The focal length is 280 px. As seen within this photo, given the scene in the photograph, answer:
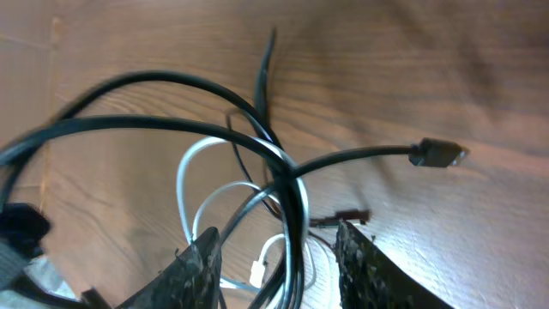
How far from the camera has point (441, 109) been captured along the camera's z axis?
0.678 ft

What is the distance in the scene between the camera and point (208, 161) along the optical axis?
1.201ft

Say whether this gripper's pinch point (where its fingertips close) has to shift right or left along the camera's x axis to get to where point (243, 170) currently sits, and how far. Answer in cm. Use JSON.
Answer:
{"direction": "left", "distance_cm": 3.4}

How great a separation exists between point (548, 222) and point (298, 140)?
191 millimetres

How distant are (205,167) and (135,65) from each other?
255mm

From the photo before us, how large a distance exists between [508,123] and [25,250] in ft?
0.871

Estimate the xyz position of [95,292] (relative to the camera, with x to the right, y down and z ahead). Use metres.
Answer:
(-0.371, 0.293, 0.580)

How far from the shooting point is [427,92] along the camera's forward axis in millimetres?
212

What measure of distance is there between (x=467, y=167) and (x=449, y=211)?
34mm

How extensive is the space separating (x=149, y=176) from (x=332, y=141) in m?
0.325

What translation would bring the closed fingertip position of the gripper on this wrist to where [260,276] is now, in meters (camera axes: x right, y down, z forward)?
(-0.013, 0.104, 0.216)

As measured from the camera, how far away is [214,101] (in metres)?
0.360

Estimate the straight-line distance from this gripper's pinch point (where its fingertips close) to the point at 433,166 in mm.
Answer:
170

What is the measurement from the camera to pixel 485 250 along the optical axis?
19.0cm

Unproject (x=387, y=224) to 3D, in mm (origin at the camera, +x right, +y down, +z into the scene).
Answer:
(95, 59, 230)

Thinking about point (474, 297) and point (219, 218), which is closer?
point (474, 297)

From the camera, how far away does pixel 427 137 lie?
21.2 cm

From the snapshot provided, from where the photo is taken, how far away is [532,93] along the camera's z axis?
177 millimetres

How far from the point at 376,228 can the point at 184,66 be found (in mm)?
329

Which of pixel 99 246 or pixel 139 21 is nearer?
pixel 139 21

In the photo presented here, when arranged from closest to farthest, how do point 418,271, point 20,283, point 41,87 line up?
point 20,283 < point 418,271 < point 41,87

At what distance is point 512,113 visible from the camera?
0.598 ft

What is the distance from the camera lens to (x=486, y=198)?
19.0 centimetres

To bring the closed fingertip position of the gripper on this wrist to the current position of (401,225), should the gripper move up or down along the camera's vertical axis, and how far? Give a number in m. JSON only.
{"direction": "down", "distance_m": 0.023}

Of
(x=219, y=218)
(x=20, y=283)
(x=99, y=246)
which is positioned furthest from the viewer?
(x=99, y=246)

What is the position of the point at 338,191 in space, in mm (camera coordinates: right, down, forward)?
(61, 36, 256)

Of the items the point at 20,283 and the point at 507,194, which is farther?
the point at 507,194
